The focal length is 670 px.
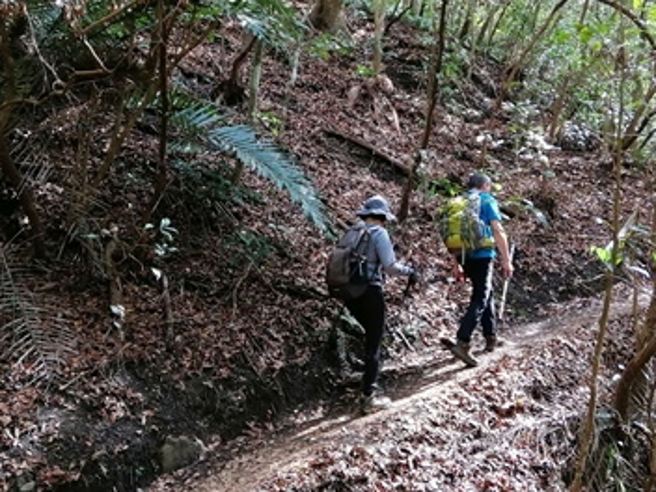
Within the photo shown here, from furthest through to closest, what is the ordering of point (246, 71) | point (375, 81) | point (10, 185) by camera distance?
point (375, 81), point (246, 71), point (10, 185)

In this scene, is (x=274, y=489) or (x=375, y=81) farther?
(x=375, y=81)

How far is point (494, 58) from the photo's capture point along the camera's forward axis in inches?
725

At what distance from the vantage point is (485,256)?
684 cm

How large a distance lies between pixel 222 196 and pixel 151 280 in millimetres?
1411

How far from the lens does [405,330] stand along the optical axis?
7.39 m

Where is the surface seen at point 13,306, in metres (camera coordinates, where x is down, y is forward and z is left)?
(0.45, 5.02, 2.38)

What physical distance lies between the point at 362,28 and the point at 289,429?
39.7 ft

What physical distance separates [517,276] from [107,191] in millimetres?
5765

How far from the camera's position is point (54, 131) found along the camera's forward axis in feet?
20.0

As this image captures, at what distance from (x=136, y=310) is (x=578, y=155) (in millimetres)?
12192

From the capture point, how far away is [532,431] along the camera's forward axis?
20.8 feet

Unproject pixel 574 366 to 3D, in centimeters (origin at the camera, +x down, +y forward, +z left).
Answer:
(131, 766, -272)

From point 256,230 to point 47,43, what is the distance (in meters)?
2.88

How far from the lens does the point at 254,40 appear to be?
7543 mm

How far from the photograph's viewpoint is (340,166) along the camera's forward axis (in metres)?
9.74

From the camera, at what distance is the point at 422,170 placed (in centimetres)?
914

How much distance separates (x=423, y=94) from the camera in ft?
46.3

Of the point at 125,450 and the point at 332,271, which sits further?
the point at 332,271

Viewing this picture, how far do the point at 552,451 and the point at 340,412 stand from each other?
1.96 m

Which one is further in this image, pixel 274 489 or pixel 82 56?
pixel 82 56

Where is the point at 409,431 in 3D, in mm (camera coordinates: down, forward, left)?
(1516, 5673, -660)

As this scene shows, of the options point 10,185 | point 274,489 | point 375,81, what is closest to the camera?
point 274,489
